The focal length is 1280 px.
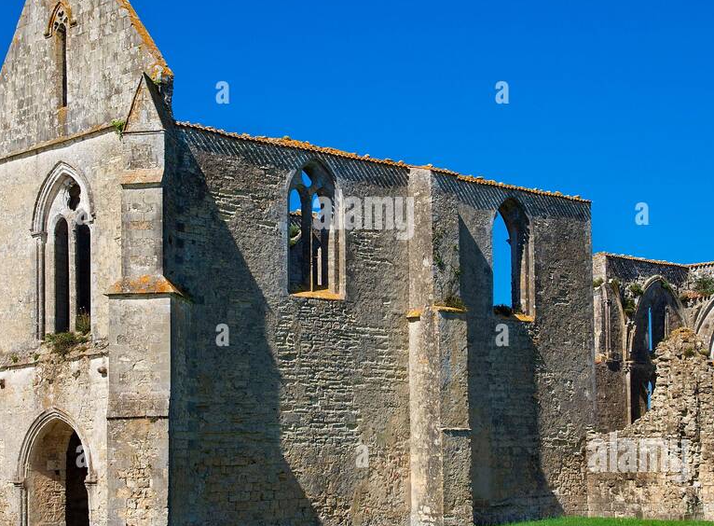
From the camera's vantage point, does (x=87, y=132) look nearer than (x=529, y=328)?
Yes

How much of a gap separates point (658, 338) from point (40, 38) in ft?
64.1

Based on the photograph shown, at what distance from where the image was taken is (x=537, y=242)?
29181 millimetres

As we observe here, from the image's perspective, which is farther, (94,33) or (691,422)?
(691,422)

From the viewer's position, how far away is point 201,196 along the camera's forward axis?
22338 mm

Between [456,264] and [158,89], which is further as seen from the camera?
[456,264]

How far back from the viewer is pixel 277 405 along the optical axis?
23.3 m

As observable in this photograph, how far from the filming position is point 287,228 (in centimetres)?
2372

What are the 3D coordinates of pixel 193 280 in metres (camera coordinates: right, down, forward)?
(-2.80, 0.30, 22.00)

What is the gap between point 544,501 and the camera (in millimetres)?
28547

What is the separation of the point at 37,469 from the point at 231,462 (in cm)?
413

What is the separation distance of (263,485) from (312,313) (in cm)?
338

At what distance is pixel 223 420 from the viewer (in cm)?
2223

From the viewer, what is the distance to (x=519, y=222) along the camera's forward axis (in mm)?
28963

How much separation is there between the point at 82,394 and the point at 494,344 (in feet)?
30.9

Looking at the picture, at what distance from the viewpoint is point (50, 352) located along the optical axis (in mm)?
23285

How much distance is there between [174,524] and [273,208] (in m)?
6.08

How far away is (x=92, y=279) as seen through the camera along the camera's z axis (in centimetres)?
2254

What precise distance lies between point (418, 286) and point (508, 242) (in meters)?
3.96

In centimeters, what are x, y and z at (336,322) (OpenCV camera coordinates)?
(-40, 113, 2457)

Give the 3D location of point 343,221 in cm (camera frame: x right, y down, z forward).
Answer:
(-26, -80, 2484)
